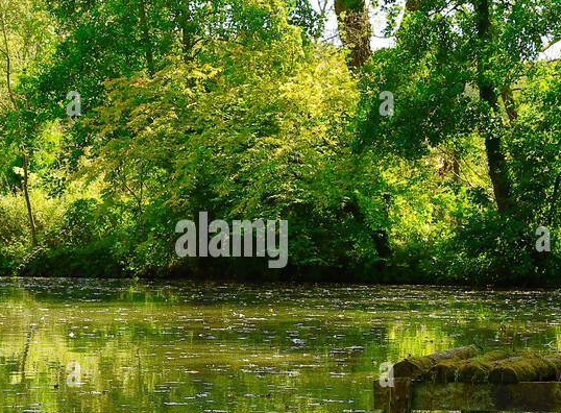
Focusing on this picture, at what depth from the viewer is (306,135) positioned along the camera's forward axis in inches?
1092

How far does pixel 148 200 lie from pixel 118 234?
143 centimetres

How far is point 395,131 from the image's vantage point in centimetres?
2580

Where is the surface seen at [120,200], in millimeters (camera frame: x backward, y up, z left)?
(-31147, 141, 3994)

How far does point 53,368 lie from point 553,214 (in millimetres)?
15860

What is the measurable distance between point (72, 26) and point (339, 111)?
30.3 feet

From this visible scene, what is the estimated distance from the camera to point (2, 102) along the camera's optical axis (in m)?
39.5

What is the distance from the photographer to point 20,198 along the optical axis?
34.8m

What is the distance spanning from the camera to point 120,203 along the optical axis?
31174 mm

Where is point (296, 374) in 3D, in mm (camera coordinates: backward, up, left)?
(-11888, -1608, -155)

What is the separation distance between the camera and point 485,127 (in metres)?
25.7

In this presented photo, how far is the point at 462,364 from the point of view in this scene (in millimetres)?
6483

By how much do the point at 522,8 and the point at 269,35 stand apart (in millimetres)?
7721

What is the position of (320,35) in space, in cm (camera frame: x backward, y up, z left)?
(-3343, 448, -105)

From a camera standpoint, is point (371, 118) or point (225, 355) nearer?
point (225, 355)

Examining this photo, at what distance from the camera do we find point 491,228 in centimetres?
2666

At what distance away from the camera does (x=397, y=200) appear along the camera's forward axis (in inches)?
1158

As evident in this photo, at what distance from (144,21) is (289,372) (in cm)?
2120

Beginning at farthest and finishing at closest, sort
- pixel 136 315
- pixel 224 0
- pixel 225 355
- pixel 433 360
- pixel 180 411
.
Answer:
pixel 224 0 > pixel 136 315 > pixel 225 355 > pixel 180 411 > pixel 433 360

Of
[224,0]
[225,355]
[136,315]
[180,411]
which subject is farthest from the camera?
[224,0]

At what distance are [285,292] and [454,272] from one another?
160 inches

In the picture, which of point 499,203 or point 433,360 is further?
point 499,203

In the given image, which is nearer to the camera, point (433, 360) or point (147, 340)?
point (433, 360)
